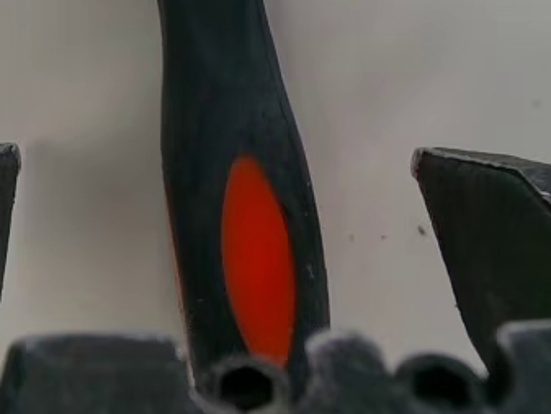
If you measured straight from the spot at pixel (170,61) to the spot at pixel (362,40) with a ruler, what would you get? Tell me briefly.
Estimated: 3.8 cm.
Please report the distance between the lens and the spot at pixel (345,5). Tell me briefly.
Looks like 12.1 cm.
Taking the spot at pixel (479,333) as the closer one, how much farther is the spot at pixel (362,40)? Tell me briefly.
About 3.0 cm.
distance camera the spot at pixel (282,135)
Tell me briefly.
The depth is 10.4 cm.
What's the as-the-crow-flies distance from the spot at pixel (471,213) to the spot at pixel (282,135)? Tell me briefly.
Estimated: 3.0 cm.
